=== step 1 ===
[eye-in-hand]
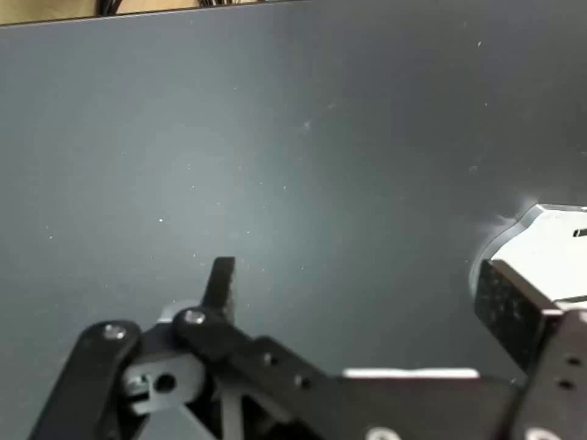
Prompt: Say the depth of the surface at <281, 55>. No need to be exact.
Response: 17 inches

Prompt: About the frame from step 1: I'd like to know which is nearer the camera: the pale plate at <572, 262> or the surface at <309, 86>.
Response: The surface at <309, 86>

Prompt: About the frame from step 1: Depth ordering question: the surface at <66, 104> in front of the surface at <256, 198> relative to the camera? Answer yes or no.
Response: Yes

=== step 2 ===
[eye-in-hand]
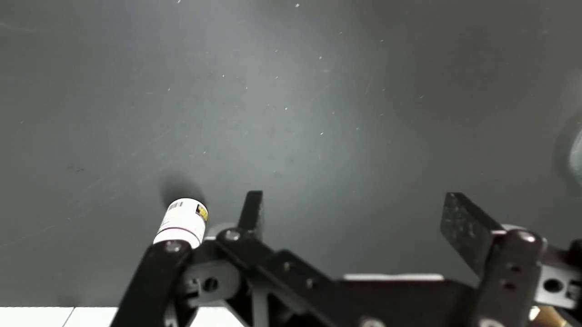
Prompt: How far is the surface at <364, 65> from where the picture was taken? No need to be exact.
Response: 15 inches

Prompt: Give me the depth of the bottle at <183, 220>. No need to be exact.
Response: 16 inches

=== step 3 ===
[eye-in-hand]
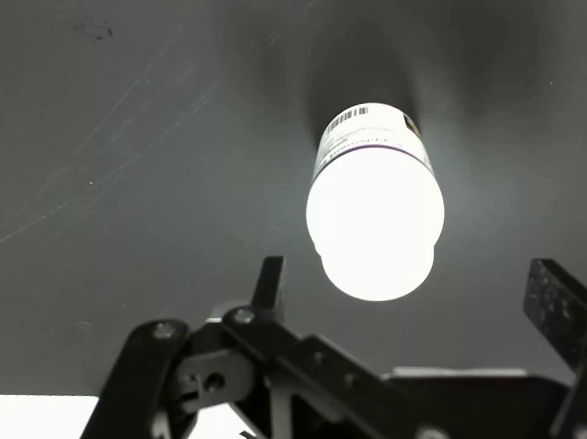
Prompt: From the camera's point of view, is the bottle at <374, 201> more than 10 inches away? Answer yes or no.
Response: No

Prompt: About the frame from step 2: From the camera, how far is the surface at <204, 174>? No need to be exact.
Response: 17 inches

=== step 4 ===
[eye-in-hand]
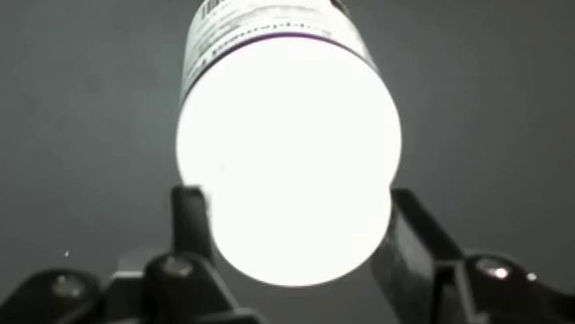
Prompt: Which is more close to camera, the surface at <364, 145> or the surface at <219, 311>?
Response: The surface at <219, 311>

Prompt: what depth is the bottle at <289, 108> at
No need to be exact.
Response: 6 inches

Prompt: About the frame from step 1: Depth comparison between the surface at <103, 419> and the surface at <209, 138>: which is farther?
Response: The surface at <209, 138>

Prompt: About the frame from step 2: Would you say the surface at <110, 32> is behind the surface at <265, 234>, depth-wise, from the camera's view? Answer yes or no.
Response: No

